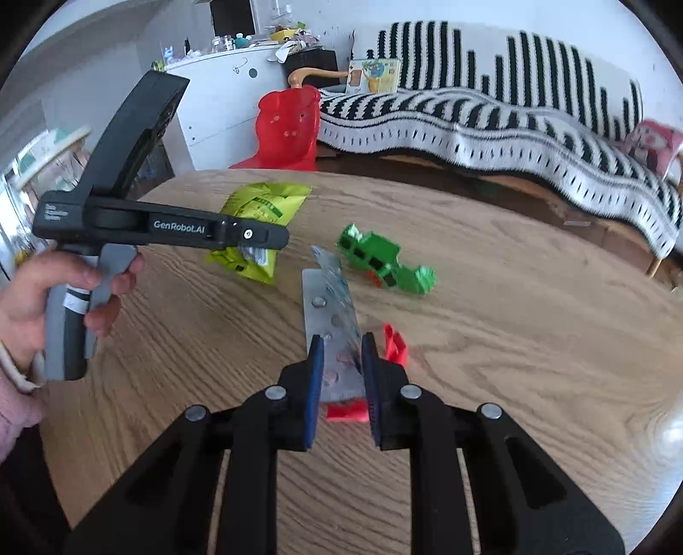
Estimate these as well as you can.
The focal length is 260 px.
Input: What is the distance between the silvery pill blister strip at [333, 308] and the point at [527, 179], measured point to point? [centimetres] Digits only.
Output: 76.8
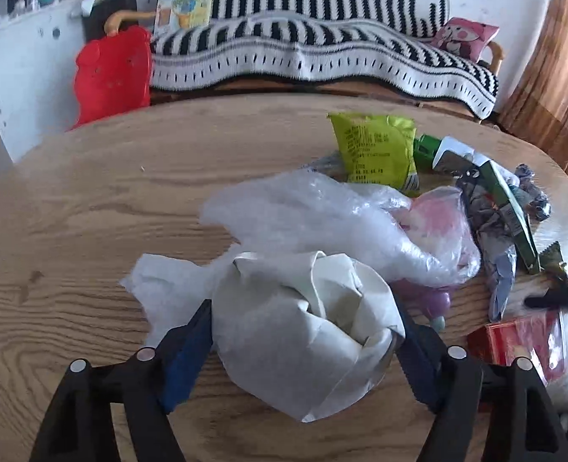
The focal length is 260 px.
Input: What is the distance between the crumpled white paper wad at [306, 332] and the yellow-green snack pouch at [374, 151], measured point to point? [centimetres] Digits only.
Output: 14.3
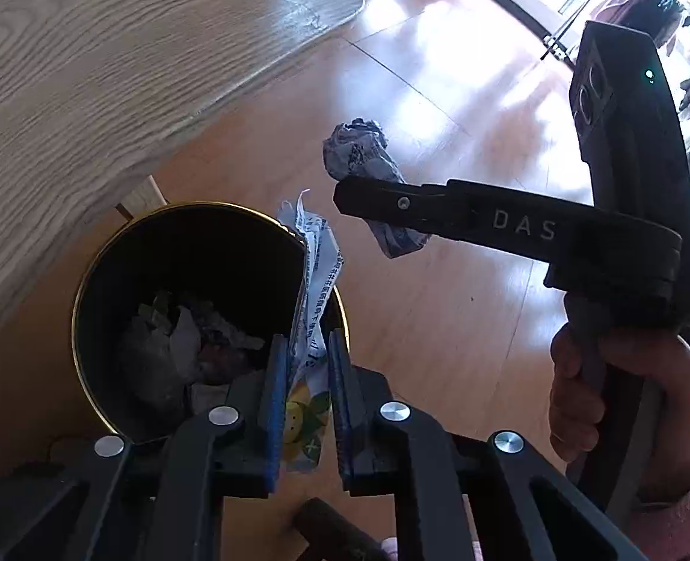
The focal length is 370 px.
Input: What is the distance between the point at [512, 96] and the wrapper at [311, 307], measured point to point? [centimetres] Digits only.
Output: 176.4
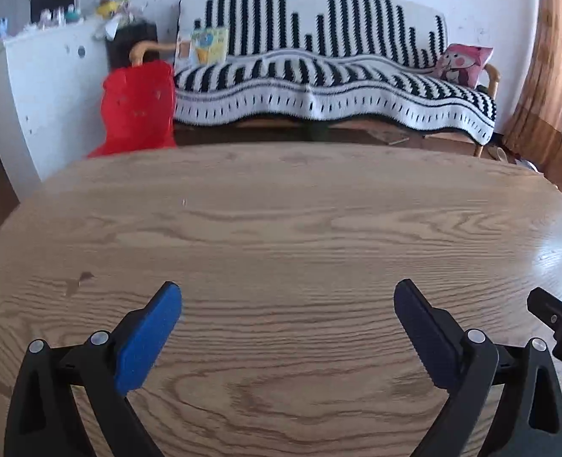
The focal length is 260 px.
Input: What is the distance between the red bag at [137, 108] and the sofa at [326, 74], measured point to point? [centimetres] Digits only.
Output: 72.7
